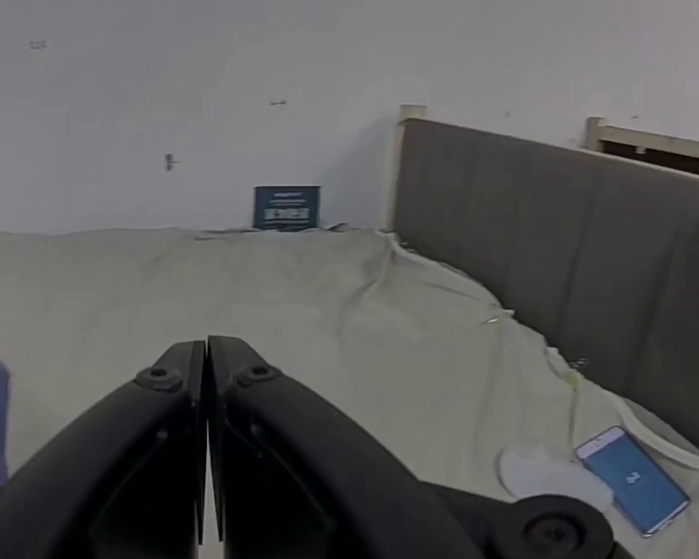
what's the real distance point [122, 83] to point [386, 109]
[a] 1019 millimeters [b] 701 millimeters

b

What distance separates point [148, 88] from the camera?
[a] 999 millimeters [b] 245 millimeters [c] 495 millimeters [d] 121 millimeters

a

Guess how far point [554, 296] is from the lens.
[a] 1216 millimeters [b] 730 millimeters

b

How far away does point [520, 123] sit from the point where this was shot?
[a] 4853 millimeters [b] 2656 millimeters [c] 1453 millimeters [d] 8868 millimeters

c

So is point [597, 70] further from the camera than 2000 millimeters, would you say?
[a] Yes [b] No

b

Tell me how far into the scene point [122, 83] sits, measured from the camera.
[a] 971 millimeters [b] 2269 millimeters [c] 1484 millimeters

a

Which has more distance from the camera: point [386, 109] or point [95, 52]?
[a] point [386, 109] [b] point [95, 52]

a

